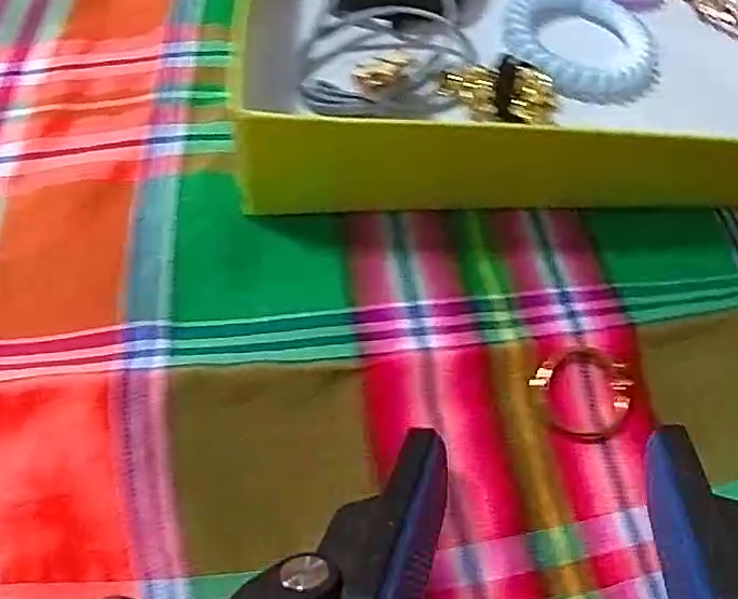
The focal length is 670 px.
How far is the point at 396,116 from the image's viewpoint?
7.06 inches

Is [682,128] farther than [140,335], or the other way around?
[682,128]

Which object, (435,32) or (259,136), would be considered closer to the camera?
(259,136)

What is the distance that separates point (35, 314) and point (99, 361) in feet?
0.08

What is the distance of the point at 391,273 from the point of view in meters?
0.16

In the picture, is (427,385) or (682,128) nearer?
(427,385)

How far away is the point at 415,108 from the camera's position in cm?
18.2

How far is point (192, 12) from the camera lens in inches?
8.09

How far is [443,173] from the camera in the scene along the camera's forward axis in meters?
0.15

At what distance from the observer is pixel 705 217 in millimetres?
174

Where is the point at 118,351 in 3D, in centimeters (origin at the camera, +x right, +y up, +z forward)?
(-5.7, -1.2, 14.2)

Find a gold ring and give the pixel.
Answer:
(586, 386)

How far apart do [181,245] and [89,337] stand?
0.03 meters

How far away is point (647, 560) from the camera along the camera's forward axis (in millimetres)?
125

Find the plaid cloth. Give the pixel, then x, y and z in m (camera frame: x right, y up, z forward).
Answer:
[14, 397], at (-0.082, -0.022, 0.135)

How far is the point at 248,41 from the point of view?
15.6cm

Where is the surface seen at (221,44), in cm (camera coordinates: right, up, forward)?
(-5.0, 7.9, 19.8)

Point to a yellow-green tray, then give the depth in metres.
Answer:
[618,179], 0.159 metres

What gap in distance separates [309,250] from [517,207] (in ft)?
0.18
